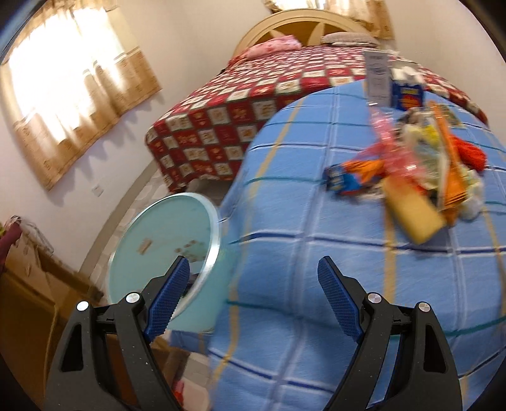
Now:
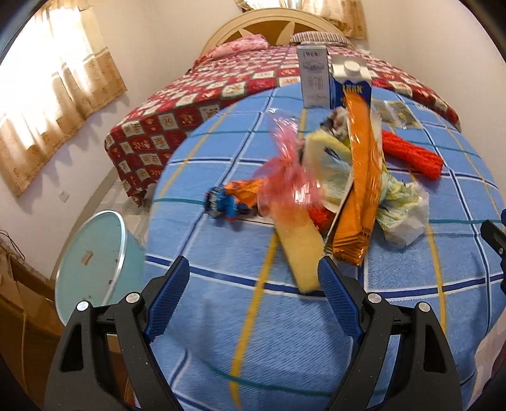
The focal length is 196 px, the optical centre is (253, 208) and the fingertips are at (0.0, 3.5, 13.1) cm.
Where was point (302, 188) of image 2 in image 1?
[411, 168]
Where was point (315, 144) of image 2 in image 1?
[411, 134]
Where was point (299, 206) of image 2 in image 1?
[410, 182]
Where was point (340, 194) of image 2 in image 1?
[434, 174]
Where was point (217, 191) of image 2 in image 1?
[336, 168]
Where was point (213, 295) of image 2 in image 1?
[353, 260]
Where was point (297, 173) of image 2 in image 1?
[404, 156]
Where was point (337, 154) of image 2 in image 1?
[427, 143]
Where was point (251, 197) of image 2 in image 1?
[364, 175]
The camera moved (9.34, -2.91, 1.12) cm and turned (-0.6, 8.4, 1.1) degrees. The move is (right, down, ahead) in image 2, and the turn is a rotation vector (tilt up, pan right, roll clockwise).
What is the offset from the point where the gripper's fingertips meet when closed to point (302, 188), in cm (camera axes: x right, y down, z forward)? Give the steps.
In image 1: (411, 168)
Lens distortion: too large to triangulate
Depth by eye ≈ 15.4 cm
Right of the camera ≈ 4.0 cm
Down from the camera ≈ -1.6 cm
Offset = (right, down, depth) - fingertips = (4.0, -1.6, 15.4) - (0.0, 3.5, 13.1) = (4.0, -5.1, 2.3) cm
If I closed now, would that point be between the fingertips? no
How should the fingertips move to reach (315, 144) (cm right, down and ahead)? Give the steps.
In image 1: (411, 134)
Lens distortion: too large to triangulate
Depth by eye ≈ 16.1 cm
Right of the camera ≈ 5.5 cm
Down from the camera ≈ -5.7 cm
Offset = (right, down, depth) - fingertips = (5.5, -5.7, 16.1) - (0.0, 3.5, 13.1) = (5.5, -9.2, 3.0) cm
If I closed now, would that point be between the fingertips? no
